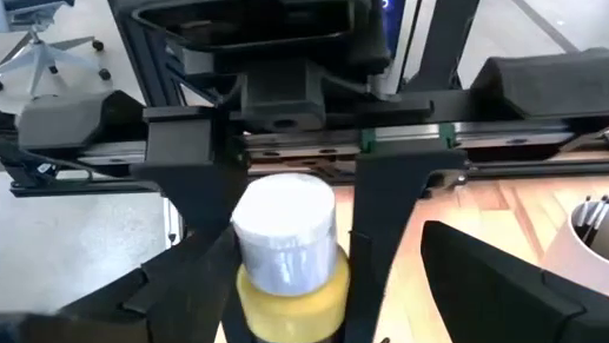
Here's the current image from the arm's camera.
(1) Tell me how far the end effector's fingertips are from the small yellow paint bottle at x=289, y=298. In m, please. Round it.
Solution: 0.02 m.
